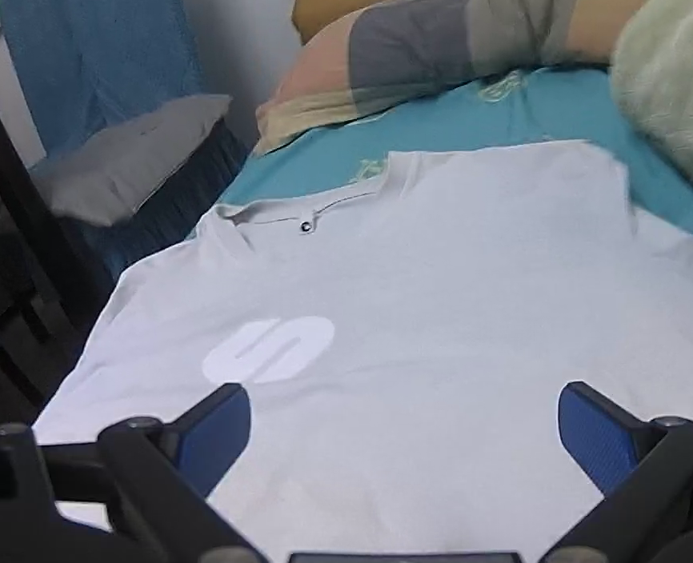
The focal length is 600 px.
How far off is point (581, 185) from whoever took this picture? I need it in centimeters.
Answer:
39.2 cm.
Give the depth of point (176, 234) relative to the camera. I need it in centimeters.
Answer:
107.1 cm.
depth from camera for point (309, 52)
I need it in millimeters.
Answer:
802 mm.
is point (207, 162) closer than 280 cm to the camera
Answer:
Yes.
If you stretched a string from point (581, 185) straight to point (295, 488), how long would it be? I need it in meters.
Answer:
0.277 m.
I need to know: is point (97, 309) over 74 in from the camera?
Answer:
No.
